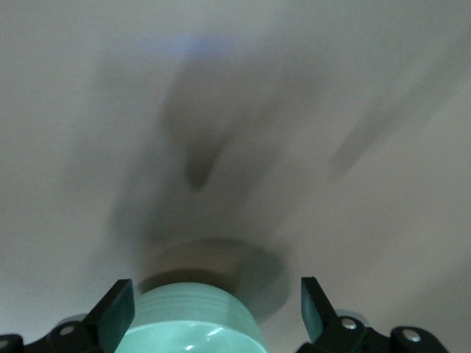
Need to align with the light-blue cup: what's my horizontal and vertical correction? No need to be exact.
2 cm to the left and 4 cm down
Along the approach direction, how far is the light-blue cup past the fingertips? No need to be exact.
2 cm
